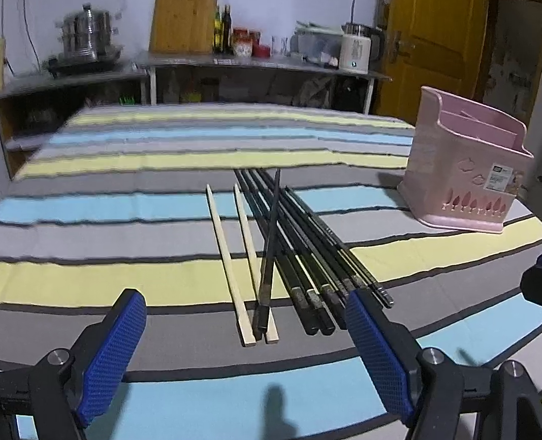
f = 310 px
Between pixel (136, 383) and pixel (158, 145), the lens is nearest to pixel (136, 383).
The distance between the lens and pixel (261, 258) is 253 mm.
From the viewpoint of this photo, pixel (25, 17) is 941 mm away.
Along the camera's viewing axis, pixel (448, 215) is 321 mm out.
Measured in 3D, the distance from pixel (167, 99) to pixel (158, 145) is 1163 mm.
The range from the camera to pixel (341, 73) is 1254 mm.
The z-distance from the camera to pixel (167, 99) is 1410 mm.
